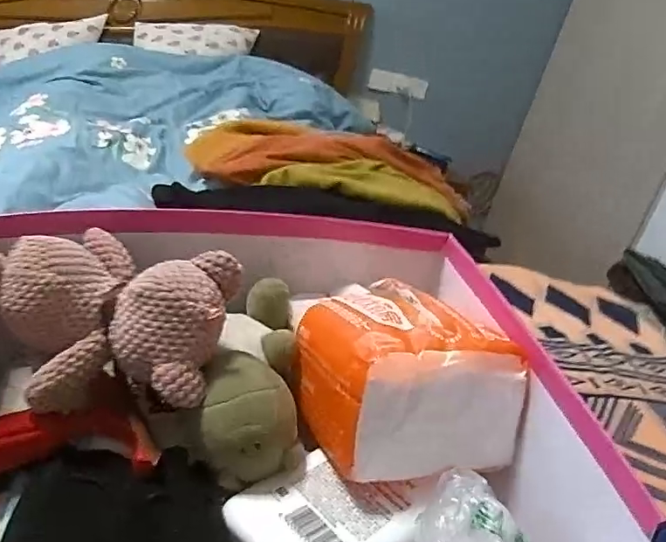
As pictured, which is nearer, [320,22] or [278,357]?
[278,357]

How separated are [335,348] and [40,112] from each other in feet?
4.124

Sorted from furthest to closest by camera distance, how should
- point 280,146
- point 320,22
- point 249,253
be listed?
point 320,22 > point 280,146 > point 249,253

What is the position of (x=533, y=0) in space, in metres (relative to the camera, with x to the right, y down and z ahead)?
(0.785, -1.261, 2.065)

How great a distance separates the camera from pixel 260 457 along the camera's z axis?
22.2 centimetres

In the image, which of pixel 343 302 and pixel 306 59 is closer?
pixel 343 302

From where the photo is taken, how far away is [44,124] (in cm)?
108.9

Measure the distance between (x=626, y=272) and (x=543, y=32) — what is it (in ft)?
4.283

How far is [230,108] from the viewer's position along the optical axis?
1437 millimetres

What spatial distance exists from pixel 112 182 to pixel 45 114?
42.7cm

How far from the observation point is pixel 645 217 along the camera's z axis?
1.646 metres

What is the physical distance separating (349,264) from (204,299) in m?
0.121

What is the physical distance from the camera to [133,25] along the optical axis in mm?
1705

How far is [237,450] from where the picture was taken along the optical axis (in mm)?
218

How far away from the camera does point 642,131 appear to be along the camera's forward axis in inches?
65.99

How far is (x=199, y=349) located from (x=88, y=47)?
5.341 feet

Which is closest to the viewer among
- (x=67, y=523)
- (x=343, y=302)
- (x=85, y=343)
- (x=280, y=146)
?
(x=67, y=523)

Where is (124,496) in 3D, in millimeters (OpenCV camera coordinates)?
(-97, 92, 213)

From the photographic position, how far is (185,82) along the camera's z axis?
1486mm

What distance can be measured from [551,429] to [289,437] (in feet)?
0.403

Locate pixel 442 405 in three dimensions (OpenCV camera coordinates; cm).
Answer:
(4.9, 5.9, 22.9)

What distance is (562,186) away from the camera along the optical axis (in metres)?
2.063

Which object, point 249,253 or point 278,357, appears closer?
point 278,357
